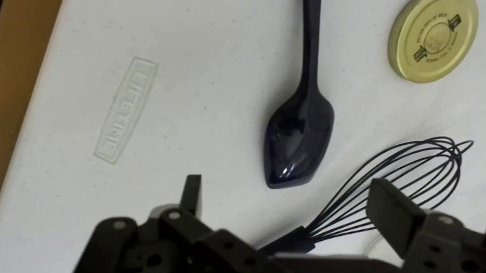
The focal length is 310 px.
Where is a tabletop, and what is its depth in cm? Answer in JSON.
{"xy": [214, 84], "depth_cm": 21.1}
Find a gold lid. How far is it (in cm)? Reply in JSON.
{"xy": [434, 40], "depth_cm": 22.6}
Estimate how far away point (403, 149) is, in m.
0.27
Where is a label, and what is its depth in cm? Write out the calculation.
Pixel: (126, 111)
Endpoints: (104, 159), (147, 59)
Span in the image = √((147 − 104)² + (159 − 59)²) = 109 px
Physical span ≈ 7.5 cm
Distance from the camera = focal length × physical span / span in the image = 310 × 7.5 / 109 = 21.3 cm
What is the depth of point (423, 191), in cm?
30.2
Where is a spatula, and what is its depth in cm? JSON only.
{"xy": [299, 138], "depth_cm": 22.5}
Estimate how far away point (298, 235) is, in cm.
27.7
